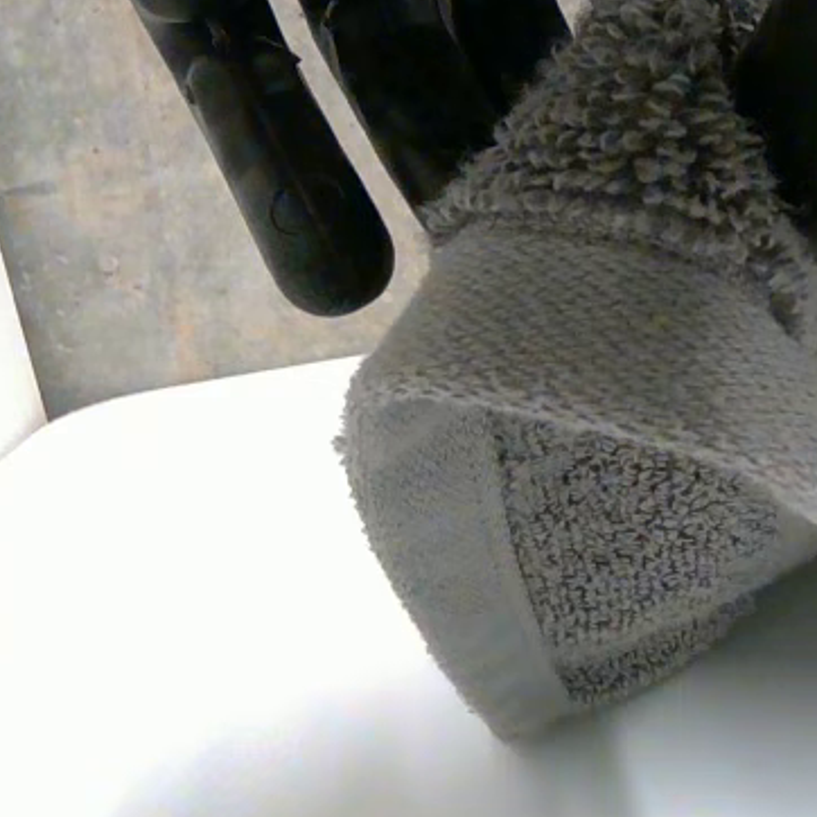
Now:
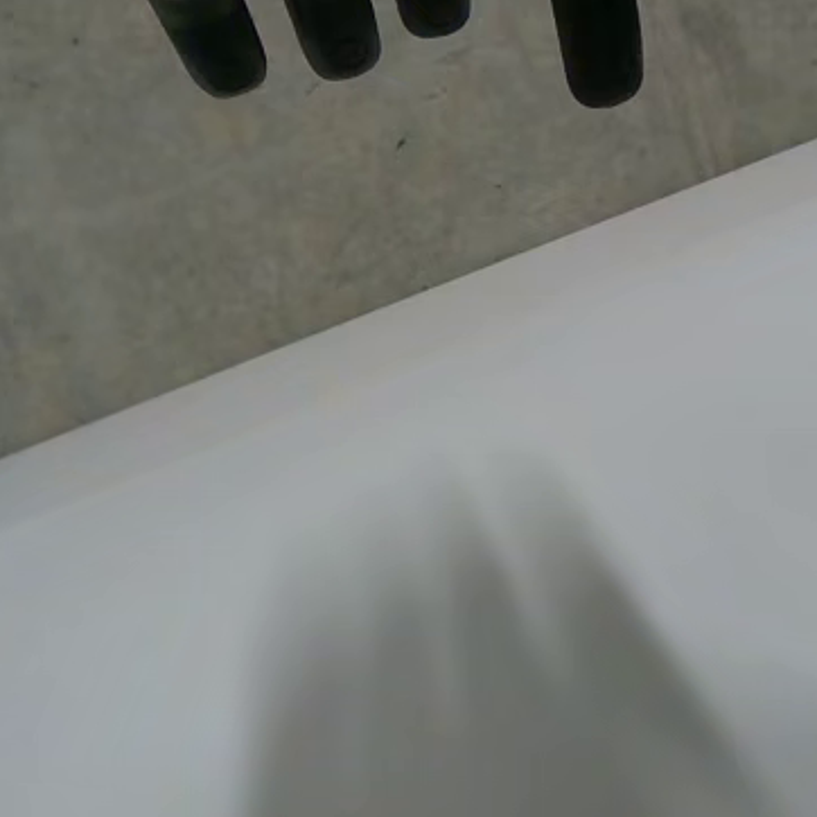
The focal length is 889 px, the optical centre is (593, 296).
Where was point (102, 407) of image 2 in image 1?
[239, 364]
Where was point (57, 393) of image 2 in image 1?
[202, 342]
